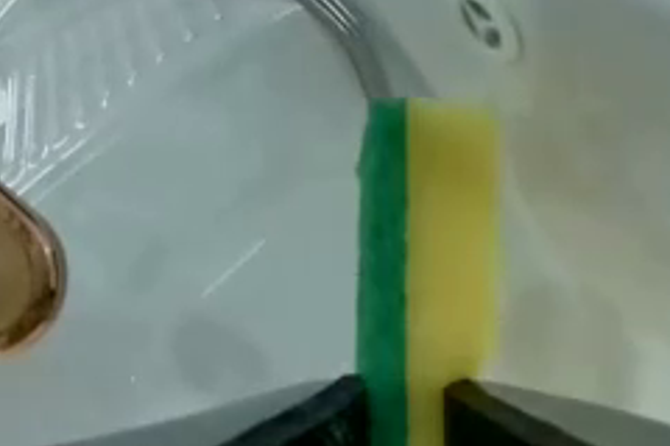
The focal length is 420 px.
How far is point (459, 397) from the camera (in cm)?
9.5
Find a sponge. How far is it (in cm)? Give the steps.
Location: (422, 308)
Endpoints: (359, 370), (479, 371)
Size in the image = √((479 - 359)² + (371 - 370)²) = 120 px
Physical size ≈ 3.1 cm
Depth = focal length × physical size / size in the image = 420 × 3.1 / 120 = 10.8 cm
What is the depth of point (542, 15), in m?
0.092
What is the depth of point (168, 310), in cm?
18.5
